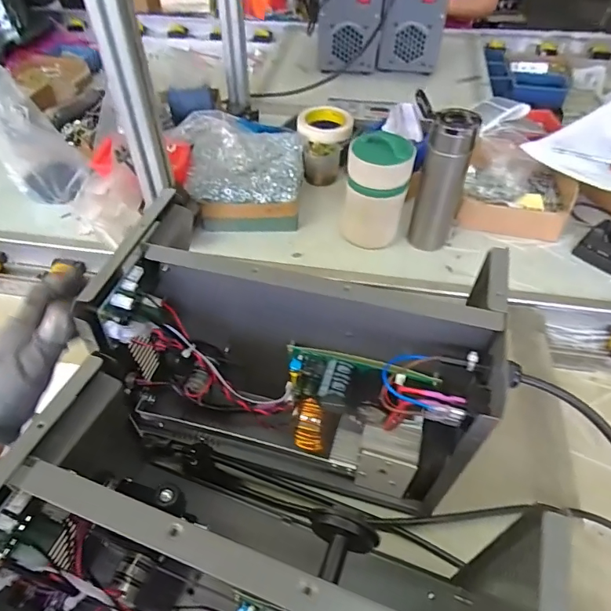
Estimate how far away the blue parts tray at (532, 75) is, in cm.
127.3
